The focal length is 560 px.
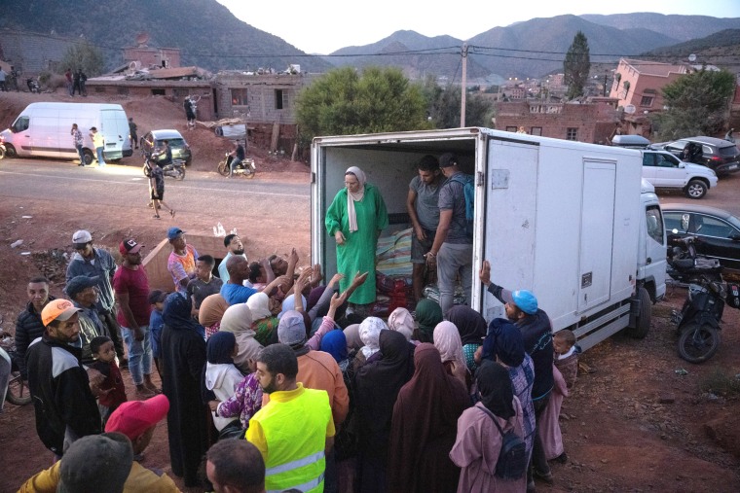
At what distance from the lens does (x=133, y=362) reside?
5.93 meters

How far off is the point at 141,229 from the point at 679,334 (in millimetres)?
10880

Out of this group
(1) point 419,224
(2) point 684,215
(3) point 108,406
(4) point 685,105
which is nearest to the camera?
(3) point 108,406

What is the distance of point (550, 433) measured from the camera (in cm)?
487

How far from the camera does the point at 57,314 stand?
363 cm

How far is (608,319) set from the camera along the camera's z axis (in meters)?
7.14

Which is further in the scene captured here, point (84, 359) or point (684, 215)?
point (684, 215)

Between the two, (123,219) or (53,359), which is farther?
(123,219)

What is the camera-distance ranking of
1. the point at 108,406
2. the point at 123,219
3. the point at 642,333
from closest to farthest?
the point at 108,406, the point at 642,333, the point at 123,219

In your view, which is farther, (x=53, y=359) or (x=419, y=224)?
(x=419, y=224)

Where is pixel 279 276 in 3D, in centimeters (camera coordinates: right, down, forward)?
(-93, 31, 578)

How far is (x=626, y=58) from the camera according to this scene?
5897 cm

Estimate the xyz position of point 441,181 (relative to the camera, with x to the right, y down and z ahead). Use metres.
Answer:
(0.75, -0.68, 5.85)

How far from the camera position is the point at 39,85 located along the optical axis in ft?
127

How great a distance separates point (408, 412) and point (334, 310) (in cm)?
155

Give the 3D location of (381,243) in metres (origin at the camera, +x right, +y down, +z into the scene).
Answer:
(0.13, -0.03, 6.39)

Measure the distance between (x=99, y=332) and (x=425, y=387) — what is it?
3204 mm

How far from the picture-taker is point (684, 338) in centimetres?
745

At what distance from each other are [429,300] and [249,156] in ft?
80.5

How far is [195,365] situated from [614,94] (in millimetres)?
57443

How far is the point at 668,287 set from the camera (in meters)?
11.1

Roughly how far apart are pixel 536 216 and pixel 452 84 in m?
37.8

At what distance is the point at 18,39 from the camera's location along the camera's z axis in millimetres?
61781
